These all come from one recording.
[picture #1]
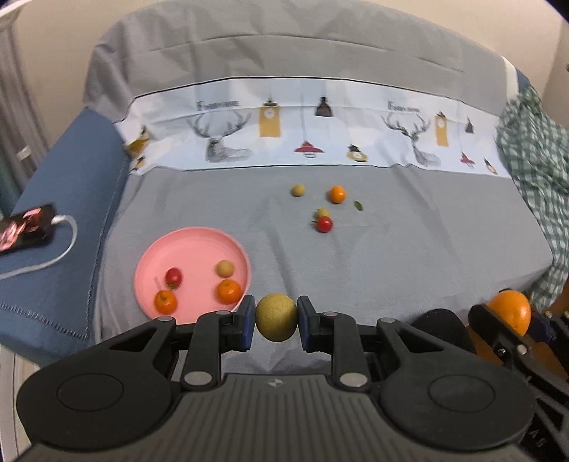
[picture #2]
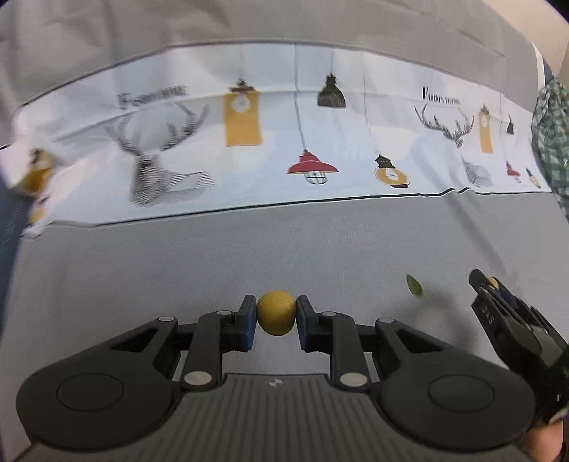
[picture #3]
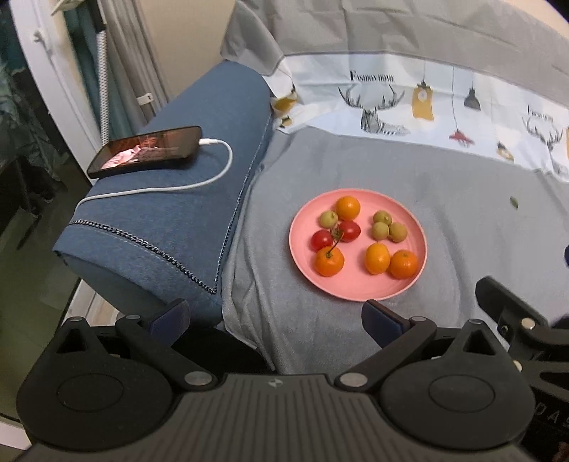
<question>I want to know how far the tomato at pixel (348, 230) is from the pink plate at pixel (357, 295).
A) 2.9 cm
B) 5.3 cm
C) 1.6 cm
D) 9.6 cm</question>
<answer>D</answer>
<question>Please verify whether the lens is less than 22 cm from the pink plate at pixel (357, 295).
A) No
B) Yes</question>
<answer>A</answer>
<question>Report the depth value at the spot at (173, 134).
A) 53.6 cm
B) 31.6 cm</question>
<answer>B</answer>
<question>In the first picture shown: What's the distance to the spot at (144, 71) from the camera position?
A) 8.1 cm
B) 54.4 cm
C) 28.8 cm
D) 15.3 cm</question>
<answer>B</answer>
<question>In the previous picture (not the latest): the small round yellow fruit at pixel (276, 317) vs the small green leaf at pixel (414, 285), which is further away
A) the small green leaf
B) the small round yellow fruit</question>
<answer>A</answer>
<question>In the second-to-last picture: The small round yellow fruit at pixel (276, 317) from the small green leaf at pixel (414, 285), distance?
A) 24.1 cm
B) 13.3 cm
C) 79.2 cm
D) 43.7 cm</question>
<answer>A</answer>
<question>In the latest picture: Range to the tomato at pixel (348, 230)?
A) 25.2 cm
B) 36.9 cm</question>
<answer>B</answer>
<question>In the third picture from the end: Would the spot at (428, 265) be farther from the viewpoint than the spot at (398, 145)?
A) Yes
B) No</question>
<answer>B</answer>
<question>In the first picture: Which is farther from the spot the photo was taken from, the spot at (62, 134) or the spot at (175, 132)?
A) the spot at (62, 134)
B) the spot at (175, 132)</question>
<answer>B</answer>
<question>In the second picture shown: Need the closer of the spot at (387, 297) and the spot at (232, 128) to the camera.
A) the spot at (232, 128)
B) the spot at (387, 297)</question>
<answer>B</answer>
